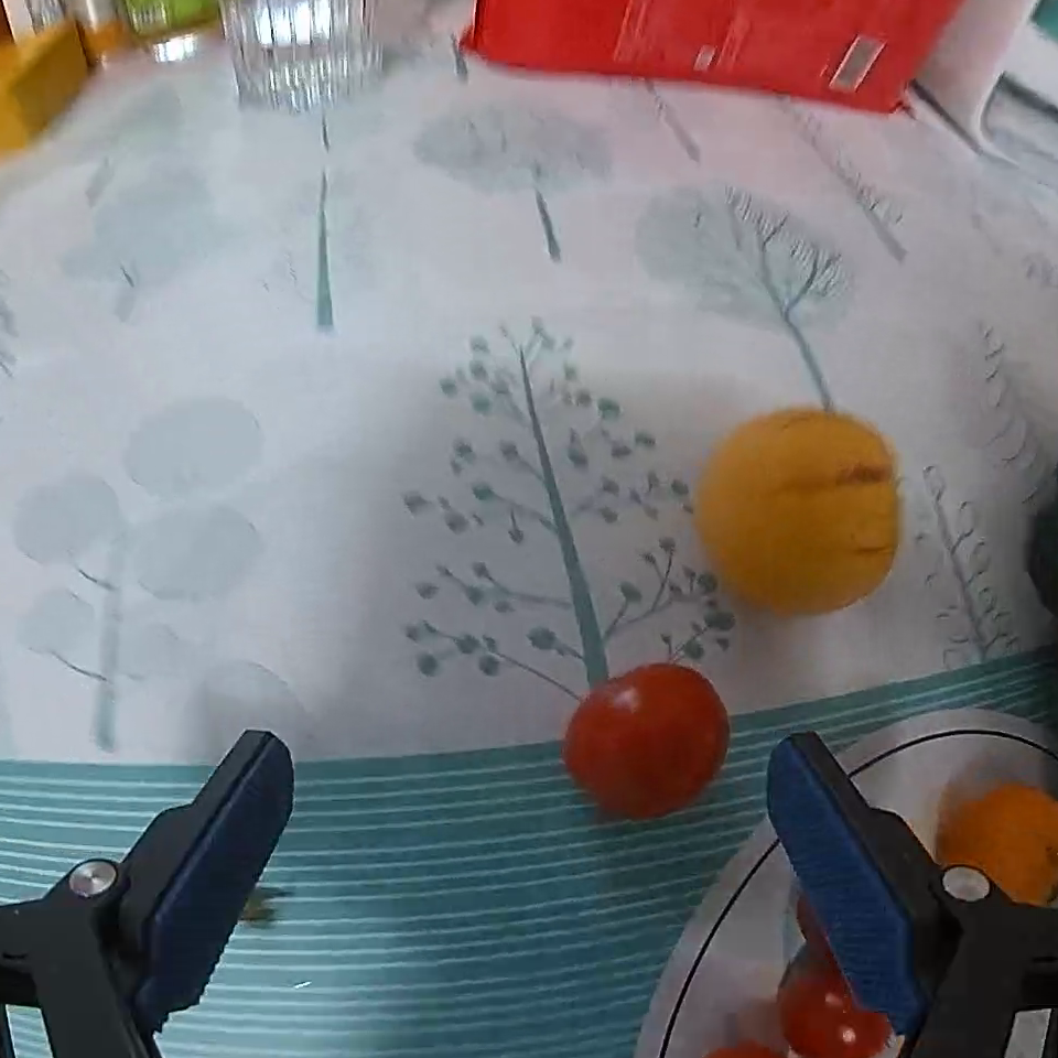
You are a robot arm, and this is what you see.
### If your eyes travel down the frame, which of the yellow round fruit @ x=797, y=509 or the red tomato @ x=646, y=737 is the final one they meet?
the red tomato

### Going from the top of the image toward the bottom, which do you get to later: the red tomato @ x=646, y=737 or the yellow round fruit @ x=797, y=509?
the red tomato

